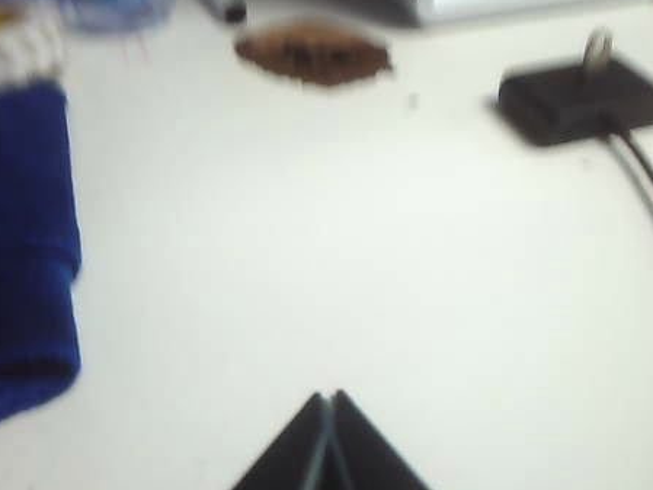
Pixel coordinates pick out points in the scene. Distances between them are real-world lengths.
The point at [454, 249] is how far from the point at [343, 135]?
9.6 centimetres.

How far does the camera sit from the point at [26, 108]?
31.8 centimetres.

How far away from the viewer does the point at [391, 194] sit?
30.4 centimetres.

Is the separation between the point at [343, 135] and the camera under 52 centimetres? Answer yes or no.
Yes.

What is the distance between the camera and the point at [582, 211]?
29.5 centimetres.

